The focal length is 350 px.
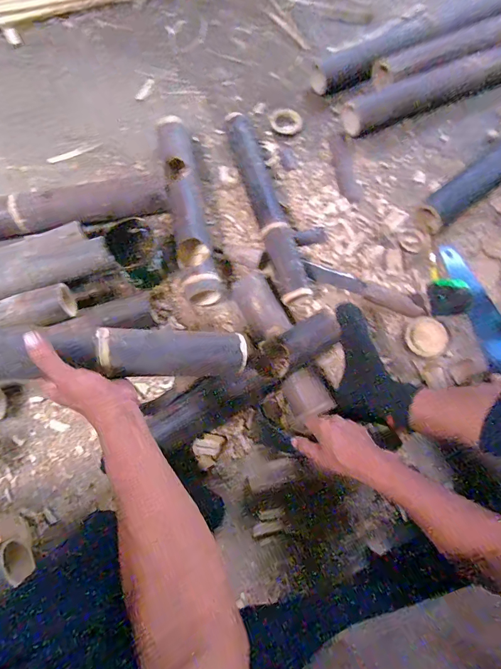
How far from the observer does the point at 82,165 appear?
85.1 centimetres

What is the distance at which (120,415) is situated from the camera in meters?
0.402

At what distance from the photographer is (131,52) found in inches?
35.69

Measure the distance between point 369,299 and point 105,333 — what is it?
0.540 metres

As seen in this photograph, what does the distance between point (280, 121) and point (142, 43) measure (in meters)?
0.430

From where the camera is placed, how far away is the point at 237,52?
94.8 cm

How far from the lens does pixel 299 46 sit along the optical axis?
3.104ft

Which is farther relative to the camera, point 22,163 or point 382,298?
point 22,163

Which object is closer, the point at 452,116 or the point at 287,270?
the point at 287,270

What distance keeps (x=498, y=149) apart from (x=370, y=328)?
553 mm

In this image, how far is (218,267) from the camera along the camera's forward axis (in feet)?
2.470

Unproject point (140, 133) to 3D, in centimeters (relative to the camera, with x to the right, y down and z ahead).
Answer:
(-27.1, -49.6, 86.8)

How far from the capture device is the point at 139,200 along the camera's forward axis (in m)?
0.753

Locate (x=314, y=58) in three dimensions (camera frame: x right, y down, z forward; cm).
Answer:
(17.0, -72.8, 92.9)

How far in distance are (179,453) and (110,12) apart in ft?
3.789

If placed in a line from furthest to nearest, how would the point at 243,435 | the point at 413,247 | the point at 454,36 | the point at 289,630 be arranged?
the point at 454,36 > the point at 413,247 > the point at 243,435 > the point at 289,630

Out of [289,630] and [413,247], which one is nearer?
[289,630]

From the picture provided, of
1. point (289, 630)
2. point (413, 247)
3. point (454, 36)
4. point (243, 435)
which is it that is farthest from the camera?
point (454, 36)

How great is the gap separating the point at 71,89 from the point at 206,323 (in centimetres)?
70.2

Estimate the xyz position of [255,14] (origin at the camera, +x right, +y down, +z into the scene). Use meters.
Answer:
(0.013, -0.891, 0.978)

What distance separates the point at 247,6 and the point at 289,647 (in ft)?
4.614

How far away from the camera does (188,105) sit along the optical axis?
895mm

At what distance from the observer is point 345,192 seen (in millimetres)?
862
